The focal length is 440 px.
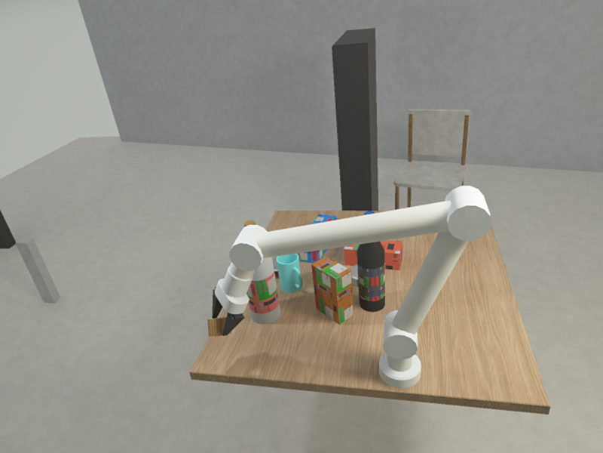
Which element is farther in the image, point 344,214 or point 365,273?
point 344,214

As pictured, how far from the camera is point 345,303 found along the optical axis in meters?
1.230

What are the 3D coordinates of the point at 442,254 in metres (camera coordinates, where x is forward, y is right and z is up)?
(0.860, 0.274, -0.053)

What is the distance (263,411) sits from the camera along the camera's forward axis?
6.786 feet

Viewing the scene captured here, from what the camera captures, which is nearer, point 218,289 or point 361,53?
point 218,289

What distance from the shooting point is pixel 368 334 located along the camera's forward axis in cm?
119.9

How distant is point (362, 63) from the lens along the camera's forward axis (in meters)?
2.096

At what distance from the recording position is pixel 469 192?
0.829m

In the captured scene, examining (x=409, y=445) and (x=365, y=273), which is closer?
(x=365, y=273)

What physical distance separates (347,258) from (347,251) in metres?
0.027

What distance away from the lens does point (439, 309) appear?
1.260 meters

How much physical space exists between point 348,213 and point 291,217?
237mm

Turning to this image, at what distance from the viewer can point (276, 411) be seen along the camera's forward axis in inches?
81.30

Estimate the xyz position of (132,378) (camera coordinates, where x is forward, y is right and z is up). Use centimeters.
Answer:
(233.1, -89.1, -80.0)

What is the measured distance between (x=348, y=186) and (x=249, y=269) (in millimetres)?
1513

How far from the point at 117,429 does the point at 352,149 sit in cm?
177.5

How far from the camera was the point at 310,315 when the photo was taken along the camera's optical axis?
1.290 metres
